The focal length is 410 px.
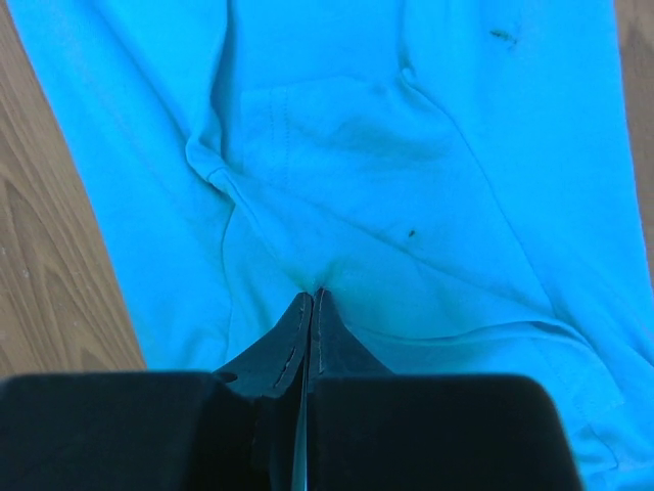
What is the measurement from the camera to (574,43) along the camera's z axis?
0.155 metres

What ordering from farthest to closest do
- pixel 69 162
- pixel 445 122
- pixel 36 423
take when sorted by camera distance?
1. pixel 69 162
2. pixel 445 122
3. pixel 36 423

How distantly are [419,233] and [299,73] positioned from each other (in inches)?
3.30

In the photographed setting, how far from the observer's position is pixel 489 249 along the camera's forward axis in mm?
169

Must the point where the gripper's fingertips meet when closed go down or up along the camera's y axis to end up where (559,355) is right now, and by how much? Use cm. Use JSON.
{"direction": "down", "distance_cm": 2.7}

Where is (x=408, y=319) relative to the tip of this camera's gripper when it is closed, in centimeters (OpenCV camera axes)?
(4.0, 1.2, 2.8)

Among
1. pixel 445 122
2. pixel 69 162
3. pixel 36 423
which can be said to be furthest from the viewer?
pixel 69 162

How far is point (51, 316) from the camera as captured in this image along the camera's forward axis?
203 millimetres

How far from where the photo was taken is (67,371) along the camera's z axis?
209 mm

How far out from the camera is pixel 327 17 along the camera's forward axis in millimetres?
163

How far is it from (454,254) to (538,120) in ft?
0.206

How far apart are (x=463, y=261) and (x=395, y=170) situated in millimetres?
48

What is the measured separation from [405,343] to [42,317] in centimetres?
18.2

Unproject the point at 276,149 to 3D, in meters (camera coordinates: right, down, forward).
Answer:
(-0.022, -0.041, 0.169)

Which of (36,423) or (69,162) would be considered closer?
(36,423)

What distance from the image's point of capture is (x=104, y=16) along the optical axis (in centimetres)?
16.7

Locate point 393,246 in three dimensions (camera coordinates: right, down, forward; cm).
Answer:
(2.8, -0.1, 17.4)

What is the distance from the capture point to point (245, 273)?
181mm

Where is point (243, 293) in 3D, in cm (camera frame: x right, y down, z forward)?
(-3.8, 2.0, 18.1)

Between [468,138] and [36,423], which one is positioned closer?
[36,423]

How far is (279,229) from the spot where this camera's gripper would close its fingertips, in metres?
0.040

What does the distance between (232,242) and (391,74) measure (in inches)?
3.87

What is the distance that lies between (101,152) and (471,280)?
17.0 centimetres

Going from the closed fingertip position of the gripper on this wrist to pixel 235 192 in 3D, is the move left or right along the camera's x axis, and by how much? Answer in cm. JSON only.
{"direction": "left", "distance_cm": 3.4}

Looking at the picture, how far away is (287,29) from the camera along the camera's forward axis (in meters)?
0.165

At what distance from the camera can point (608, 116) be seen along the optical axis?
6.33 inches

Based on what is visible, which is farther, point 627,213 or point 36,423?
point 627,213
